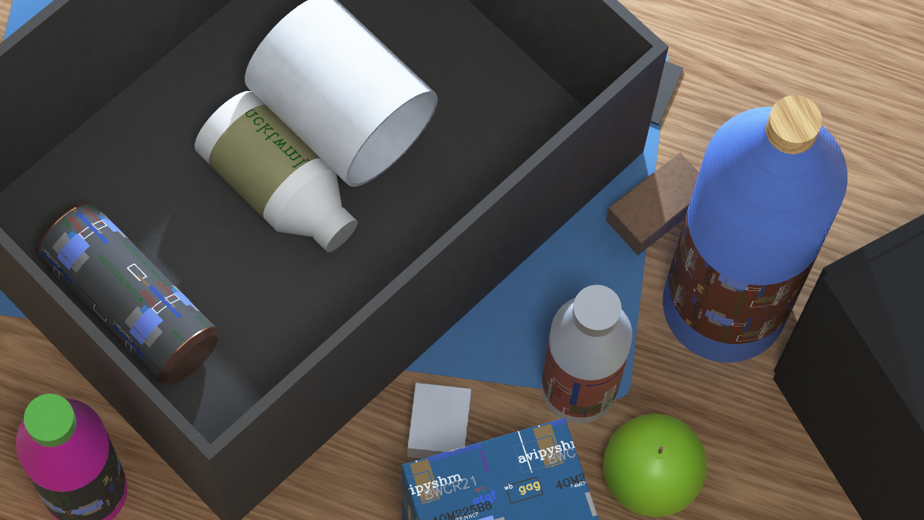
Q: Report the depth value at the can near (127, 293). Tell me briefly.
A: Around 1.52 m.
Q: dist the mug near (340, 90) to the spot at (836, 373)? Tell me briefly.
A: Around 0.38 m.
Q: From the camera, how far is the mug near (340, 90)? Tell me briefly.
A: Looks like 1.52 m.
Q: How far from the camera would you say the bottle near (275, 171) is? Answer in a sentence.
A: It's 1.55 m away.
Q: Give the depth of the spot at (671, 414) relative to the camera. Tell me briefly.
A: 1.56 m.
